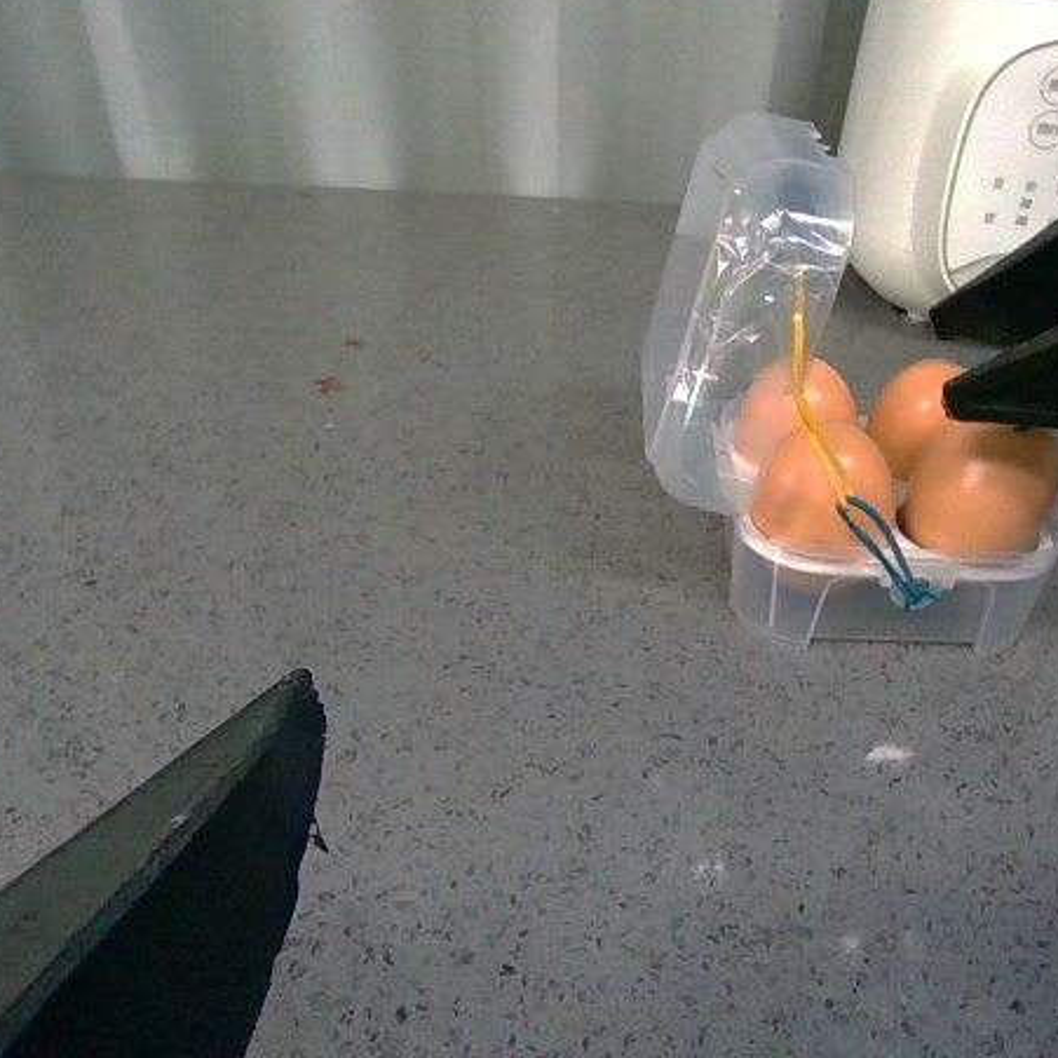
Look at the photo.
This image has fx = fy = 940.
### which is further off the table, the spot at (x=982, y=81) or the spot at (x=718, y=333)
the spot at (x=982, y=81)

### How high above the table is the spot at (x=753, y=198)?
128 mm

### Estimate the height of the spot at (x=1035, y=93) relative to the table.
133 mm

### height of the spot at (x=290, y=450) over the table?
0 mm

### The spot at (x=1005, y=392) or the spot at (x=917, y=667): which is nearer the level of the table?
the spot at (x=917, y=667)

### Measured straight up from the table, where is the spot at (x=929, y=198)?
80 mm

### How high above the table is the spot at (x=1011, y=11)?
165 mm

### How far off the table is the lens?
183 mm

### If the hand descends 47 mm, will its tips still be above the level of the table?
yes

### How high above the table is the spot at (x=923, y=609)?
17 mm

